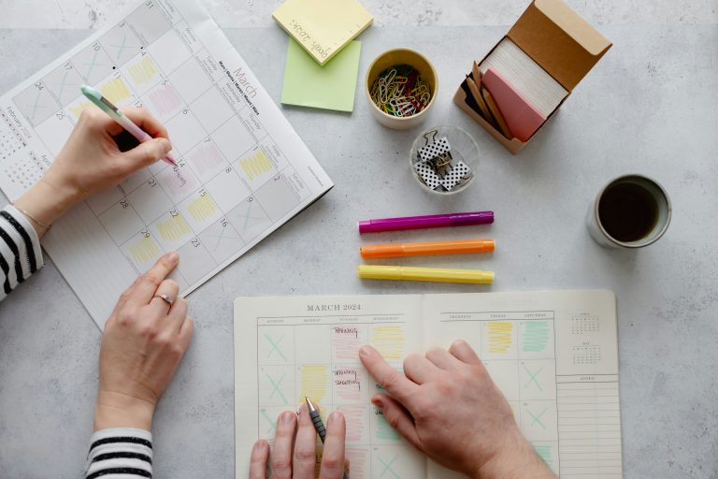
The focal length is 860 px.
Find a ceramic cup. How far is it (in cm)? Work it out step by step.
Location: (629, 212)
Edges: (588, 228), (668, 198)
Apparent size = √((668 - 588)² + (228 - 198)²) = 85 px
Actual size ≈ 8.5 cm
Depth = focal length × actual size / apparent size = 860 × 8.5 / 85 = 86.0 cm
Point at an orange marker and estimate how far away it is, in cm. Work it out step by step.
Location: (426, 248)
Edges: (359, 252), (495, 243)
Apparent size = √((495 - 359)² + (252 - 243)²) = 136 px
Actual size ≈ 13.9 cm
Depth = focal length × actual size / apparent size = 860 × 13.9 / 136 = 87.9 cm
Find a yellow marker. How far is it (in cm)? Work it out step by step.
Location: (424, 274)
Edges: (356, 270), (493, 277)
Apparent size = √((493 - 356)² + (277 - 270)²) = 137 px
Actual size ≈ 13.9 cm
Depth = focal length × actual size / apparent size = 860 × 13.9 / 137 = 87.3 cm
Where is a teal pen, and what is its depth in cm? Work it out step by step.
Location: (120, 117)
Edges: (81, 86), (176, 165)
Apparent size = √((176 - 81)² + (165 - 86)²) = 124 px
Actual size ≈ 11.5 cm
Depth = focal length × actual size / apparent size = 860 × 11.5 / 124 = 79.8 cm
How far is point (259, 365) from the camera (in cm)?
87.1
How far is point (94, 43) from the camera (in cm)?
88.7
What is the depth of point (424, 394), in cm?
83.6
